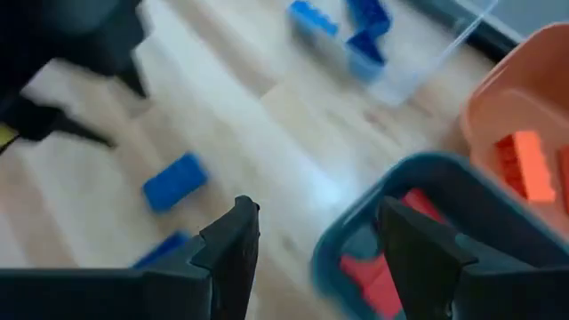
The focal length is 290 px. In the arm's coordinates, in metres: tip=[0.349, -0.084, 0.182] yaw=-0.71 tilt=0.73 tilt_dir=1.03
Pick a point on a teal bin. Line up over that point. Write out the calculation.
Teal bin: pixel (476, 207)
Where the gripper would land: (325, 239)
Error right in the picture: about 0.122 m
Error up in the picture: about 0.027 m
Picture right, in the arm's axes = (cos(yaw), sin(yaw)) = (cos(-0.71), sin(-0.71)) = (0.758, -0.652)
Picture up, in the arm's axes = (-sin(yaw), cos(yaw)) = (0.652, 0.758)
Move = error right * picture right + error up * picture up = 0.122 * (0.758, -0.652) + 0.027 * (0.652, 0.758) = (0.110, -0.059) m
New position = tip + move = (0.349, -0.084) + (0.110, -0.059) = (0.459, -0.143) m
Length of the move = sqrt(0.110^2 + (-0.059)^2) = 0.125 m
Lined up before moving (within 0.02 m)? 0.125 >= 0.02, so no
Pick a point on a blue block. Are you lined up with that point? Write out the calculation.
Blue block: pixel (182, 177)
Where the gripper would land: (325, 239)
Error right in the picture: about -0.147 m
Error up in the picture: about 0.069 m
Picture right, in the arm's axes = (cos(yaw), sin(yaw)) = (cos(-0.71), sin(-0.71)) = (0.758, -0.652)
Picture up, in the arm's axes = (-sin(yaw), cos(yaw)) = (0.652, 0.758)
Move = error right * picture right + error up * picture up = -0.147 * (0.758, -0.652) + 0.069 * (0.652, 0.758) = (-0.066, 0.148) m
New position = tip + move = (0.349, -0.084) + (-0.066, 0.148) = (0.283, 0.064) m
Length of the move = sqrt((-0.066)^2 + 0.148^2) = 0.162 m
Lined up (within 0.02 m)? 0.162 >= 0.02, so no
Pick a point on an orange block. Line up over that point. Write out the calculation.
Orange block: pixel (526, 172)
Where the gripper would land: (325, 239)
Error right in the picture: about 0.174 m
Error up in the picture: about 0.058 m
Picture right, in the arm's axes = (cos(yaw), sin(yaw)) = (cos(-0.71), sin(-0.71)) = (0.758, -0.652)
Picture up, in the arm's axes = (-sin(yaw), cos(yaw)) = (0.652, 0.758)
Move = error right * picture right + error up * picture up = 0.174 * (0.758, -0.652) + 0.058 * (0.652, 0.758) = (0.170, -0.069) m
New position = tip + move = (0.349, -0.084) + (0.170, -0.069) = (0.519, -0.153) m
Length of the move = sqrt(0.170^2 + (-0.069)^2) = 0.183 m
Lined up before moving (within 0.02 m)? 0.183 >= 0.02, so no
